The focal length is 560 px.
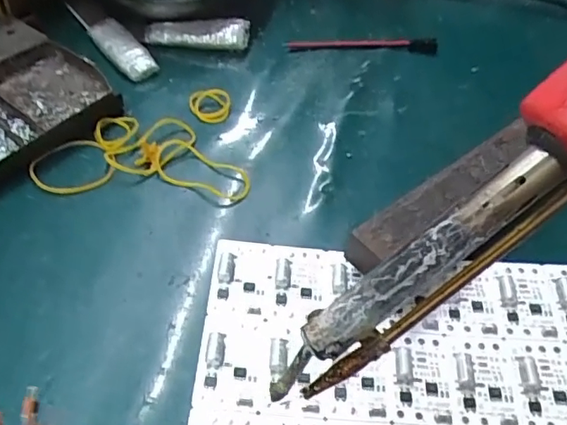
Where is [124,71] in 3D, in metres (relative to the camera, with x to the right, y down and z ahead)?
(-0.097, -0.086, 0.340)

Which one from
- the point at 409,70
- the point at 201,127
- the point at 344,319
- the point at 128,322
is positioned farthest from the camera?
the point at 409,70

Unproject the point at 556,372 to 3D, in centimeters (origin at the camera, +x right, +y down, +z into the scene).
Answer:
(11.2, 6.6, 22.8)

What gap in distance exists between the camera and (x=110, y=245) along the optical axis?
0.259m

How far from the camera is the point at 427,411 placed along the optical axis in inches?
8.49

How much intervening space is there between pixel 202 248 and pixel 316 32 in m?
0.200

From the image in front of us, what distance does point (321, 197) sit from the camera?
285 millimetres

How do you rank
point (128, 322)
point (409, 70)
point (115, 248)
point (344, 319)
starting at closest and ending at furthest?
point (344, 319)
point (128, 322)
point (115, 248)
point (409, 70)

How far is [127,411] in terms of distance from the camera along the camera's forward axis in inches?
8.29

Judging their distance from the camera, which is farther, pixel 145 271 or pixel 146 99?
pixel 146 99

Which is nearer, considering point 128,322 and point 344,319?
point 344,319

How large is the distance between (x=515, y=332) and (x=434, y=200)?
67 mm

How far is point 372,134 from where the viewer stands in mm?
319

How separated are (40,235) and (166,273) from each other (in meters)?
0.064

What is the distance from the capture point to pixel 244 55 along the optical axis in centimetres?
36.0

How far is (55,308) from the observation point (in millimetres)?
235

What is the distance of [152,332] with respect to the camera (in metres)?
0.231

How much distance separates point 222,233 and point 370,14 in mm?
226

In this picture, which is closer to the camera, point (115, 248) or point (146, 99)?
point (115, 248)

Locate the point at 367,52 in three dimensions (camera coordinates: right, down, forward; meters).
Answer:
(0.056, -0.106, 0.369)

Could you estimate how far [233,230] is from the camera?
0.268m

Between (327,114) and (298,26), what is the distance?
0.317 ft

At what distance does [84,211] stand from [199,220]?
0.185ft
